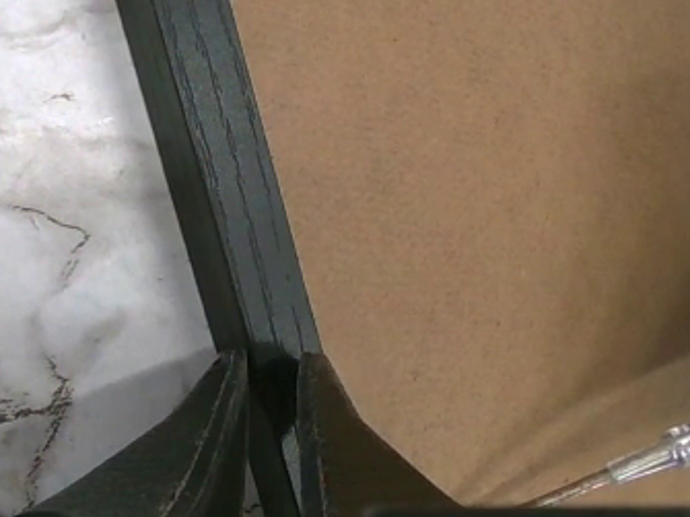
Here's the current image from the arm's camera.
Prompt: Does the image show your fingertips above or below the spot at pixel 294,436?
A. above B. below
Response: A. above

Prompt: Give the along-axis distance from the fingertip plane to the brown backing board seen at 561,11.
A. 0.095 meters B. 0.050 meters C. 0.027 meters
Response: A. 0.095 meters

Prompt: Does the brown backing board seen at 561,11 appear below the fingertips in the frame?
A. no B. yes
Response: A. no

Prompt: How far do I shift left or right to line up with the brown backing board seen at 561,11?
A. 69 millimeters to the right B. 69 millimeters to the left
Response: A. 69 millimeters to the right

